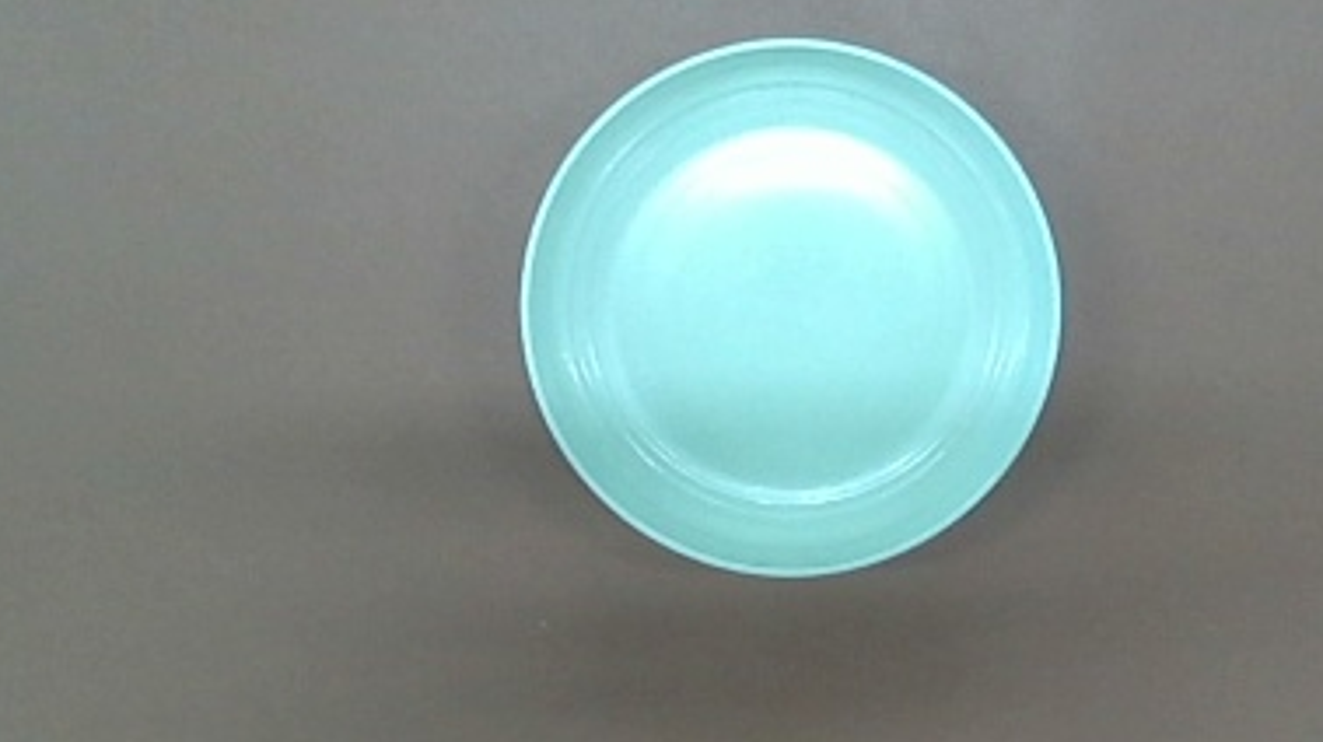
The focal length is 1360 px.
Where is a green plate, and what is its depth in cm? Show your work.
Position in the image: (792, 295)
Edges: (602, 119), (978, 495)
Apparent span = sqrt((978 - 602)^2 + (495 - 119)^2) = 532 px
Physical span: about 19.6 cm
Depth = focal length * physical span / apparent span = 1360 * 19.6 / 532 = 50.1 cm
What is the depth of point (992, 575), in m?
0.54
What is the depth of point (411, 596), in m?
0.54
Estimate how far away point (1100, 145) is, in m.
0.52
